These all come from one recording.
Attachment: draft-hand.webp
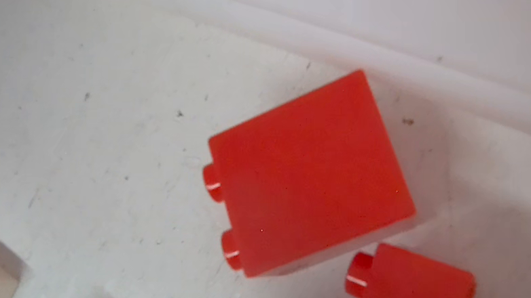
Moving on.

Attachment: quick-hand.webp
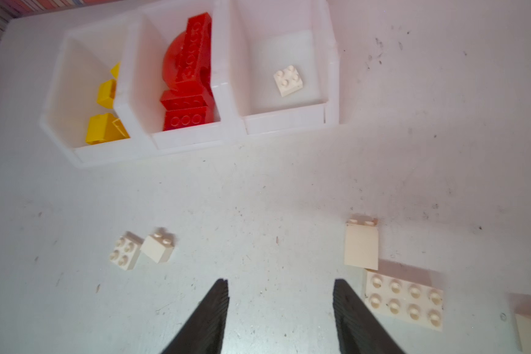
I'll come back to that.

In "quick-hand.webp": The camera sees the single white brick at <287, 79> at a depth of 11 inches.
